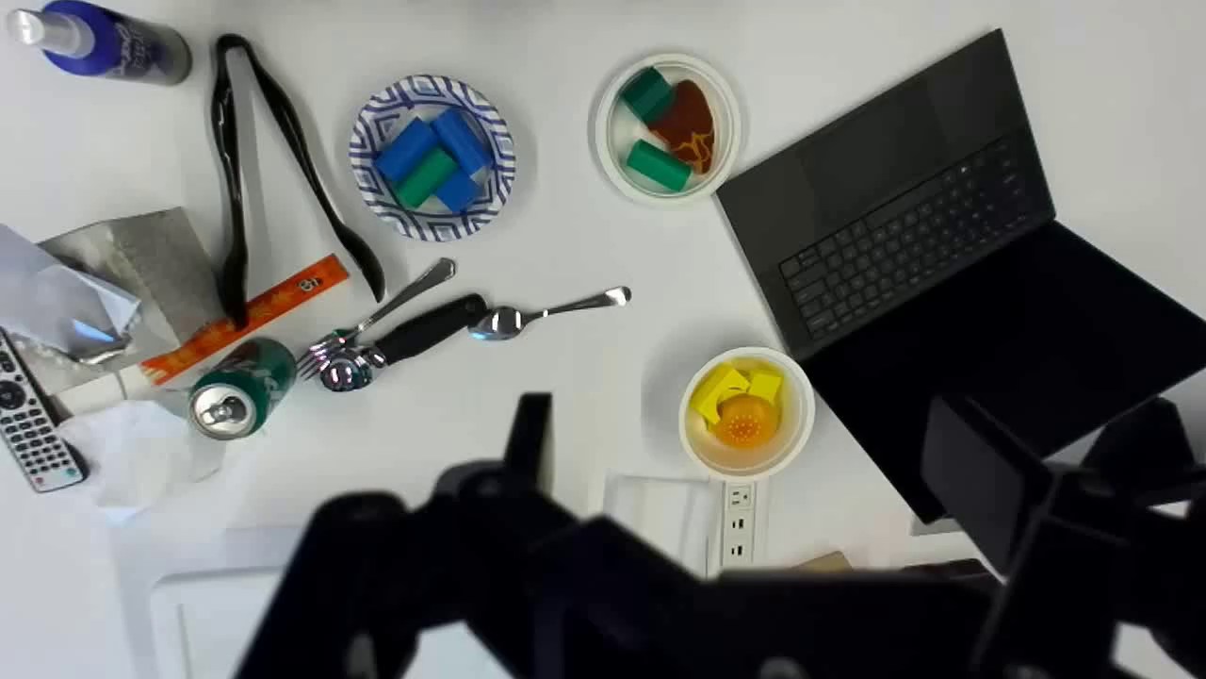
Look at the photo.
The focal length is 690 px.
If this photo were printed on thin paper and viewed from the back against a light, which side would the ice cream scoop at 415,334 be on, left or right?
right
Is the horizontal gap from the white bowl at 806,416 to the right edge bigger than half the image width?
no
A guess about which side of the silver spoon at 574,306 the laptop at 904,199 is on turned out correct. Which side was guessed, left or right?
right
